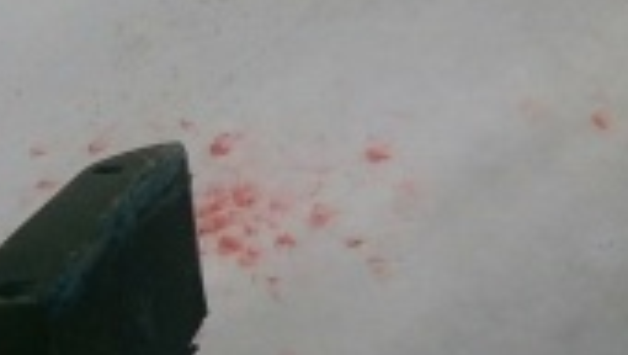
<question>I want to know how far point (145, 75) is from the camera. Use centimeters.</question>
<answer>Looks like 18.5 cm.</answer>
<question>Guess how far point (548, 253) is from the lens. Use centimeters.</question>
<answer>Estimated at 13.9 cm.</answer>
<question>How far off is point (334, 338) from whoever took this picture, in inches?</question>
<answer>About 5.4 in from the camera.</answer>
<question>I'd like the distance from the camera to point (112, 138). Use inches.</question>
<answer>It's roughly 6.9 in from the lens.</answer>
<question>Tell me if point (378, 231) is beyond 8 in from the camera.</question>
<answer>no</answer>
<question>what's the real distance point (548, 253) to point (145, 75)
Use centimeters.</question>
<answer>9.7 cm</answer>
